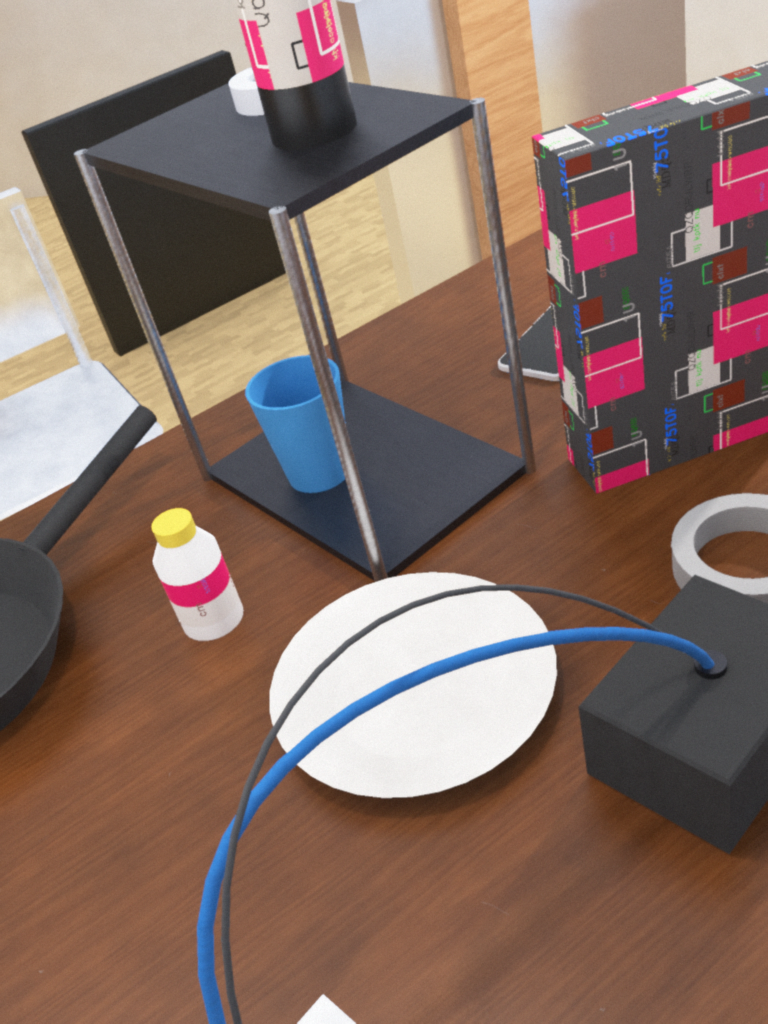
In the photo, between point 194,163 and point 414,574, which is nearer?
point 194,163

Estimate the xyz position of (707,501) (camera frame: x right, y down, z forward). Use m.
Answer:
(0.242, -0.008, 0.781)

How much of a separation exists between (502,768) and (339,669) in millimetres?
147

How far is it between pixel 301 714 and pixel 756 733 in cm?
29.9

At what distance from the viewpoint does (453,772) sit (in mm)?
650

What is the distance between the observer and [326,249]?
353.0 cm

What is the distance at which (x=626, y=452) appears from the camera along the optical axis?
833 millimetres

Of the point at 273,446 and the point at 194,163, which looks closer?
the point at 194,163

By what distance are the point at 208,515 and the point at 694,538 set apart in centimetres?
42.2

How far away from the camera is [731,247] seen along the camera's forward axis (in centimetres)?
75.0

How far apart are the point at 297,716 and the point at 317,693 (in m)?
0.027

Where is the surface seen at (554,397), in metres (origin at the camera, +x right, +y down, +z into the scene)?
(0.158, -0.106, 0.966)

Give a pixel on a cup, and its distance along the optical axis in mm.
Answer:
[298,424], 855 mm

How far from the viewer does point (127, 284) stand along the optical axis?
848mm

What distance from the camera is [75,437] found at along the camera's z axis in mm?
2016

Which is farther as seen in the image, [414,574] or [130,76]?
[130,76]

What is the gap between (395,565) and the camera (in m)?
0.819

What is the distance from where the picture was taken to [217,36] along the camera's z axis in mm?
3903

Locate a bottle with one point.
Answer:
[195, 577]
